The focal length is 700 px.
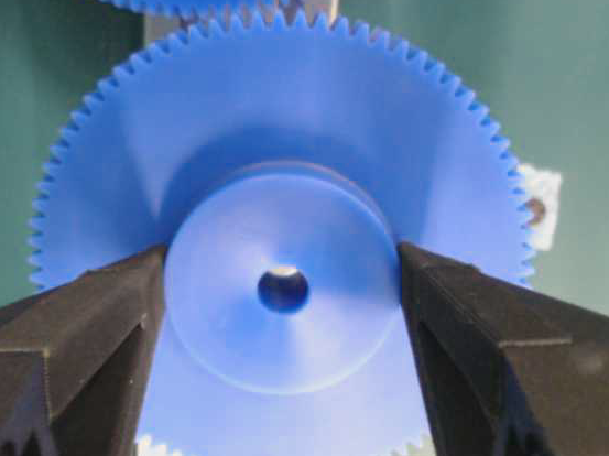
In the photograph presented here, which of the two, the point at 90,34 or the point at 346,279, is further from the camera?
the point at 90,34

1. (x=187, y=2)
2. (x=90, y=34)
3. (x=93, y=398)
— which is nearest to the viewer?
(x=93, y=398)

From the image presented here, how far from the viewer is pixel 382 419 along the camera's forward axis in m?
0.18

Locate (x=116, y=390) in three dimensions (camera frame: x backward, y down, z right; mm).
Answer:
(-131, 30, -35)

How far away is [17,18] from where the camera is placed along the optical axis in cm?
24.4

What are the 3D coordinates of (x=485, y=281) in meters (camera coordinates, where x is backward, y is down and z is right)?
(-0.129, 0.010, 0.033)

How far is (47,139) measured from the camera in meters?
0.26

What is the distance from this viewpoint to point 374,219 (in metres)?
0.16

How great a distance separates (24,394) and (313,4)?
0.17 m

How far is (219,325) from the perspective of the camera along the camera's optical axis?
0.16 m

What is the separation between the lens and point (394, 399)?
0.17 metres

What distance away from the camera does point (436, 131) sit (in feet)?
0.54

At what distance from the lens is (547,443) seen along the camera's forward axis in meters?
0.08

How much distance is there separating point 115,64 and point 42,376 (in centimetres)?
17.6

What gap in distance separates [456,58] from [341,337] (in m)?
0.13

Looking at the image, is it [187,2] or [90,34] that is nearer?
[187,2]

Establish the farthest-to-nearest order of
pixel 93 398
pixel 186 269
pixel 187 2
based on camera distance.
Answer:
pixel 187 2
pixel 186 269
pixel 93 398

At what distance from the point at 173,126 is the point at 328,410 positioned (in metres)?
0.08

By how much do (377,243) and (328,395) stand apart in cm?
4.4

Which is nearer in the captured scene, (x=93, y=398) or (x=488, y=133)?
(x=93, y=398)

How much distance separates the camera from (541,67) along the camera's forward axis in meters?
0.25

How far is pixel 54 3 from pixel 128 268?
0.472 ft

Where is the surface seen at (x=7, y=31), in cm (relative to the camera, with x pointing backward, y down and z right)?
(-24.5, -6.9, -10.5)
